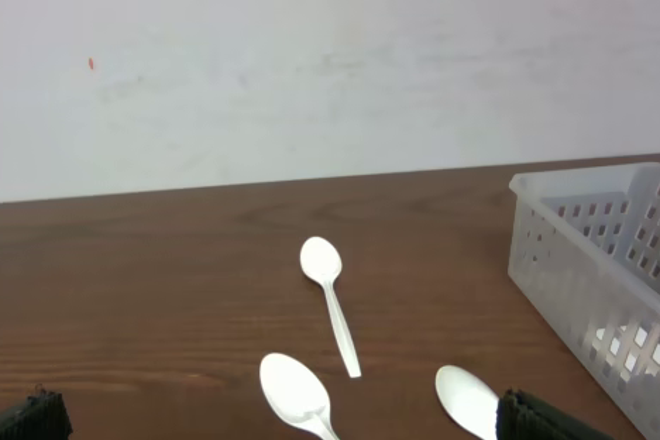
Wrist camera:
Should the TCP slide left or right to align with the white plastic spoon at (468, 401)?
right
How far to the side of the end effector does the basket at (657, 309) lie? Roughly is fine.
right: 8in
If the gripper moves 10in in the direction it points, is it still short of the basket at (657, 309), or not?
nope
would 2in of forward travel leave the gripper short of the white plastic spoon at (468, 401)
yep
